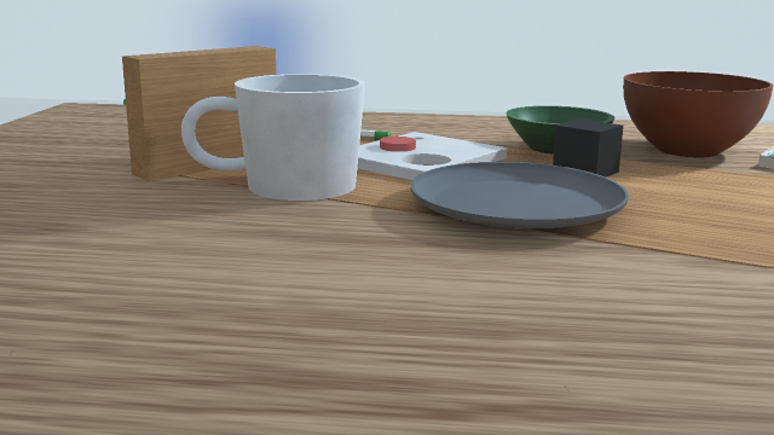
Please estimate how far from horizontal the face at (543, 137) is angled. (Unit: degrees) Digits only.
52

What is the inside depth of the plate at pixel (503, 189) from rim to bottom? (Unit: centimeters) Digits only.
1.1

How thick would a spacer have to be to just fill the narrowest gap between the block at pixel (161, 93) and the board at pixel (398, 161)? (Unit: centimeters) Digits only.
5.3

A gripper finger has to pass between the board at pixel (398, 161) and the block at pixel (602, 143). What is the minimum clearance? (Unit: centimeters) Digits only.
5.7

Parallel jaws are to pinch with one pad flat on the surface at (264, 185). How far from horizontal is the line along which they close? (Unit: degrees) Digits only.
6

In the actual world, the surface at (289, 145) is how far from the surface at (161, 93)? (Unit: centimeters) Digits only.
12.9

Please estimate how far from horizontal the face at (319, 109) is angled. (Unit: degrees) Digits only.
85

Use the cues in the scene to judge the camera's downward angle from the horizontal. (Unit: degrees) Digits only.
17

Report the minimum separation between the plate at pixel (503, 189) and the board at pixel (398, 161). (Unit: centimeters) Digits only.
1.1

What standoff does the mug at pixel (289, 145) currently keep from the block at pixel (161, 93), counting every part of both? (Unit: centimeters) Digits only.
4.2

